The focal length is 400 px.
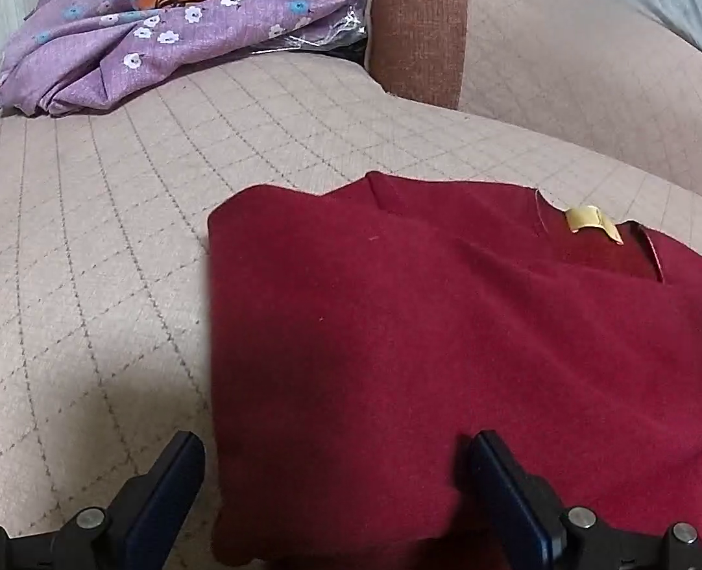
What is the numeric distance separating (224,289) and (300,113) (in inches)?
8.51

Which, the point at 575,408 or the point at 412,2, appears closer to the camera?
the point at 575,408

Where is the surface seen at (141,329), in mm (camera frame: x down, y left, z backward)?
(17, 88, -151)

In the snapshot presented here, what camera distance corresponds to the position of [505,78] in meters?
0.383

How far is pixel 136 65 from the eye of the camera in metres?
0.294

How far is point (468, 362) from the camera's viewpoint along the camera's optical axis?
128 millimetres

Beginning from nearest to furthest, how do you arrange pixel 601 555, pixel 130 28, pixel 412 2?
pixel 601 555, pixel 130 28, pixel 412 2

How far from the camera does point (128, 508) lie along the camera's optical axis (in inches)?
2.57

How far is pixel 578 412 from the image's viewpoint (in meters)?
0.119

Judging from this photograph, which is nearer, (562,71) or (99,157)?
(99,157)

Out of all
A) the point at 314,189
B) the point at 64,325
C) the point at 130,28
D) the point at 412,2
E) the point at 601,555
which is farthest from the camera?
the point at 412,2

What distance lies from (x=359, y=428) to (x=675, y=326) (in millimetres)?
183

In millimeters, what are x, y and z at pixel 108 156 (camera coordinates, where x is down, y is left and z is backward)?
(-102, 181, -252)

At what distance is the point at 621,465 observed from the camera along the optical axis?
106 millimetres

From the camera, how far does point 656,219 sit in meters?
0.285

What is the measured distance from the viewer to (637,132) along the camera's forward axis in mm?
388

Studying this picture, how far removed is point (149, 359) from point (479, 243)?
0.160m

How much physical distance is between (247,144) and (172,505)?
0.246 meters

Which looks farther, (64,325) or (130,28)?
(130,28)

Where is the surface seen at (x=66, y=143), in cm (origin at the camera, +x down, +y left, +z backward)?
(-13.1, 24.2, -26.7)

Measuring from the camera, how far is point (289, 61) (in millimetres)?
386

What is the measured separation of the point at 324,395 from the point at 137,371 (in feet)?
0.261

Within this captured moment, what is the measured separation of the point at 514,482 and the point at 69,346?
6.80 inches
